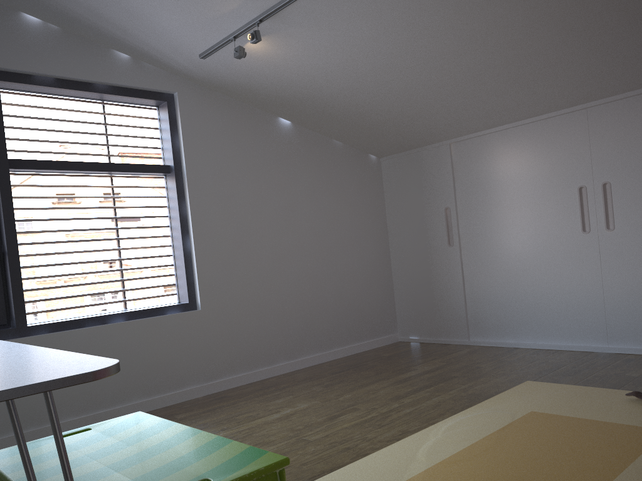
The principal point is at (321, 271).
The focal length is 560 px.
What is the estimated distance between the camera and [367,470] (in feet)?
7.33

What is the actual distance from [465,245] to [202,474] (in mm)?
3841

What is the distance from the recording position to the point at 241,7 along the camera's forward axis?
303cm

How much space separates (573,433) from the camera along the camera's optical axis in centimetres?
241

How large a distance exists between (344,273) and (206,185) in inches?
59.4

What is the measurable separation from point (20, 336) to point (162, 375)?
35.3 inches

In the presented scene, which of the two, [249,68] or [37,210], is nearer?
[37,210]

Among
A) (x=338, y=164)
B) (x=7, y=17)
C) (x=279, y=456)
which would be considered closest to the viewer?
(x=279, y=456)

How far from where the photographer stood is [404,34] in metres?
3.18

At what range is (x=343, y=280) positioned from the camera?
487 centimetres

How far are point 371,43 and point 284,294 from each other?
199cm

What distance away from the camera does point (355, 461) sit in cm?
236

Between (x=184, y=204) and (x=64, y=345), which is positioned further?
(x=184, y=204)

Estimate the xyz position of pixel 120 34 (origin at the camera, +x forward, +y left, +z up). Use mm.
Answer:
(3381, 1224, 1444)

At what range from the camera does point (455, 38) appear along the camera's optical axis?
125 inches

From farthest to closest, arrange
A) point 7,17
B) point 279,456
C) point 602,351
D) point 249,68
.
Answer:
1. point 602,351
2. point 249,68
3. point 7,17
4. point 279,456

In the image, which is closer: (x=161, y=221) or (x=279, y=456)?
(x=279, y=456)

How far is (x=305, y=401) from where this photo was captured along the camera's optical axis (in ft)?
11.3

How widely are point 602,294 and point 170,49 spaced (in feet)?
11.1

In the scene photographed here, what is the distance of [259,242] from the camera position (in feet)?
14.0

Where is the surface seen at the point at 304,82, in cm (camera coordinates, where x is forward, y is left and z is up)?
(384, 12, 131)

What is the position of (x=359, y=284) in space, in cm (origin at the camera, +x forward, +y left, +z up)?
(501, -35, -12)

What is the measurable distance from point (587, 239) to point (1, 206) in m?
3.82
